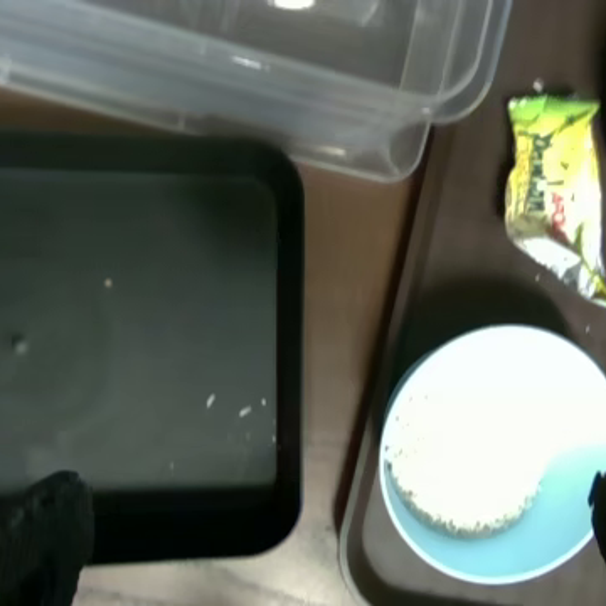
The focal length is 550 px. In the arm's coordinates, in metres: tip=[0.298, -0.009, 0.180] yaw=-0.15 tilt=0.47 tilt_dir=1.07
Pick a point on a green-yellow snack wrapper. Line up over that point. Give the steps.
Green-yellow snack wrapper: pixel (554, 184)
Where the gripper would land: (275, 364)
Gap right in the picture ≈ 0.145 m
Gap up in the picture ≈ 0.094 m
Picture right, in the arm's axes = (cos(yaw), sin(yaw)) = (cos(-0.15), sin(-0.15)) = (0.989, -0.149)
Picture up, in the arm's axes = (-sin(yaw), cos(yaw)) = (0.149, 0.989)
Move = gap right × picture right + gap up × picture up = 0.145 × (0.989, -0.149) + 0.094 × (0.149, 0.989) = (0.157, 0.071) m
Goal = tip + move = (0.298, -0.009) + (0.157, 0.071) = (0.455, 0.062) m
Distance to move = √(0.157² + 0.071²) = 0.172 m
Lined up before the move (within 0.02 m)? 0.172 ≥ 0.02, so no
